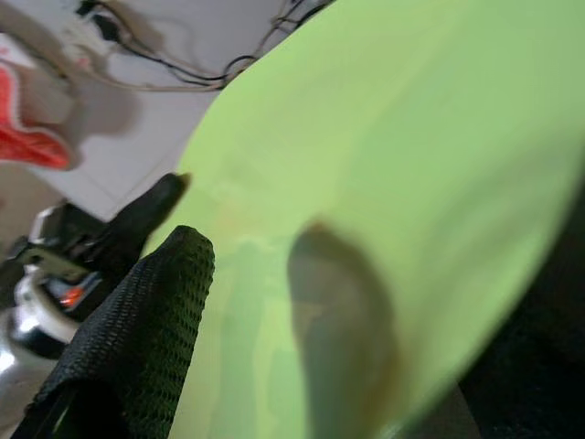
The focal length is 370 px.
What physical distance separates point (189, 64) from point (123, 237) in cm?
53.8

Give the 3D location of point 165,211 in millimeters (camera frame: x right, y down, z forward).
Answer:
(-84, -1, 251)

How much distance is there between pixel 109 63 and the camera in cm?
65.9

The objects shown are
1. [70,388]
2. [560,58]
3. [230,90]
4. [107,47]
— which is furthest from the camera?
[107,47]

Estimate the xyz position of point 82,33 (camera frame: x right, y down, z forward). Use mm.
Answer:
(-346, -303, 615)

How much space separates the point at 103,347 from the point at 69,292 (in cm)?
19.9

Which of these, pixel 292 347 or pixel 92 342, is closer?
pixel 92 342

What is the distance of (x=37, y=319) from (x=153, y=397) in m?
0.208

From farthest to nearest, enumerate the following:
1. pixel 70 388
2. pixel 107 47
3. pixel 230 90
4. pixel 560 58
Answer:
1. pixel 107 47
2. pixel 230 90
3. pixel 560 58
4. pixel 70 388

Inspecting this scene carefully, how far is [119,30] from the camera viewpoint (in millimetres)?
611

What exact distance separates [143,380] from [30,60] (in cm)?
72.2

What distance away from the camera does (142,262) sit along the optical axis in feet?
0.262

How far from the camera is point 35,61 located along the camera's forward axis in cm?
60.2

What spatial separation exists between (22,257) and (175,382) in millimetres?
187

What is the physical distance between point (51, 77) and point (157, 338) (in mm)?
714

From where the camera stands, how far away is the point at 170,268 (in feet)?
0.250

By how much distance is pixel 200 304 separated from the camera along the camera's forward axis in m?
0.089

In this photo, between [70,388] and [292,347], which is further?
[292,347]

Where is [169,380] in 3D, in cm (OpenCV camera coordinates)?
(-2.2, 3.1, 6.8)

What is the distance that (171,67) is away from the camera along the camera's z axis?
68.0 cm

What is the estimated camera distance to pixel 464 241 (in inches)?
3.42

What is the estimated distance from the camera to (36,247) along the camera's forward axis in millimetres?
212
